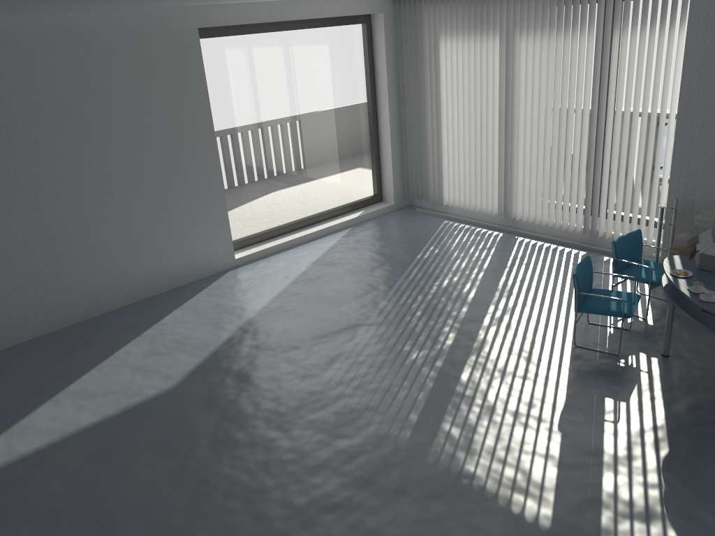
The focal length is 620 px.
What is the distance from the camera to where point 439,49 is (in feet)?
28.3

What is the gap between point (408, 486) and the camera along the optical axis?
13.7 ft

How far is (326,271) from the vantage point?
25.6ft

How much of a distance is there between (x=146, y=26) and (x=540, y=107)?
4739 mm

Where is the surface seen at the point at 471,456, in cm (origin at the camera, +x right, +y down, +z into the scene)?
(81, 133, 439)

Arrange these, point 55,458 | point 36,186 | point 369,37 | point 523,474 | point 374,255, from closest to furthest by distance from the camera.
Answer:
point 523,474, point 55,458, point 36,186, point 374,255, point 369,37

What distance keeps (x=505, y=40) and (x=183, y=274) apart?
200 inches

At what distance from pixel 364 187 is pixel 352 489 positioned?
6.38 meters

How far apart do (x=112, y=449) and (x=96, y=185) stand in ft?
10.4

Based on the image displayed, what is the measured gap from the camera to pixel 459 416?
483 cm

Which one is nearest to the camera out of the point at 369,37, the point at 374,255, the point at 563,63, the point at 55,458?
the point at 55,458

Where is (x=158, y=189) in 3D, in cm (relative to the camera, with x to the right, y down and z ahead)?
(-233, -92, 725)

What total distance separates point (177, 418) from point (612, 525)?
3.33 meters

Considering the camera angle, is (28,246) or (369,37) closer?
(28,246)

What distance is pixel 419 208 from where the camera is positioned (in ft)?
32.9

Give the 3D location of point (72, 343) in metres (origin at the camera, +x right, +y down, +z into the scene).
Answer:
(-3.00, 0.79, 6.51)

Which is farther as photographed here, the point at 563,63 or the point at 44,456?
the point at 563,63

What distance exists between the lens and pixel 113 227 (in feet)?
22.9

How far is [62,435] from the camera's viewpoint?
5006 mm

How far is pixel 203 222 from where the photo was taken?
7.75 m

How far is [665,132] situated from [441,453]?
5.07m

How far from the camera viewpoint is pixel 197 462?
4560 millimetres

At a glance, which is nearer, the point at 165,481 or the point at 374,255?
the point at 165,481
